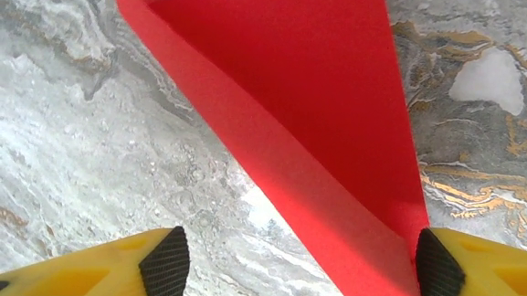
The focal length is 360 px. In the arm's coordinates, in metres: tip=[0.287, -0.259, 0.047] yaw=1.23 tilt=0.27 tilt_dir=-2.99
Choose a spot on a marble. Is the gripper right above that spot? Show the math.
Marble: at (108, 155)
Going straight down, the gripper lands at: (311, 206)
Gap right in the image ≈ -0.077 m
Gap up in the image ≈ 0.011 m
Image right, in the arm's axes = (cos(yaw), sin(yaw)) = (cos(1.23), sin(1.23)) = (0.334, 0.942)
Image up, in the arm's axes = (-sin(yaw), cos(yaw)) = (-0.942, 0.334)
Move = gap right · image right + gap up · image up = -0.077 · (0.334, 0.942) + 0.011 · (-0.942, 0.334) = (-0.036, -0.069) m
New position = tip + move = (0.287, -0.259) + (-0.036, -0.069) = (0.251, -0.328) m
Length of the move = √((-0.036)² + (-0.069)²) = 0.078 m
Lined up (within 0.02 m)? 0.078 ≥ 0.02, so no
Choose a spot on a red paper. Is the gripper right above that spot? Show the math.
Red paper: at (279, 48)
Going straight down, the gripper lands at: (311, 206)
Gap right in the image ≈ -0.010 m
Gap up in the image ≈ 0.051 m
Image right, in the arm's axes = (cos(yaw), sin(yaw)) = (cos(1.23), sin(1.23)) = (0.334, 0.942)
Image up, in the arm's axes = (-sin(yaw), cos(yaw)) = (-0.942, 0.334)
Move = gap right · image right + gap up · image up = -0.010 · (0.334, 0.942) + 0.051 · (-0.942, 0.334) = (-0.051, 0.008) m
New position = tip + move = (0.287, -0.259) + (-0.051, 0.008) = (0.236, -0.251) m
Length of the move = √((-0.051)² + 0.008²) = 0.052 m
Lined up (within 0.02 m)? 0.052 ≥ 0.02, so no
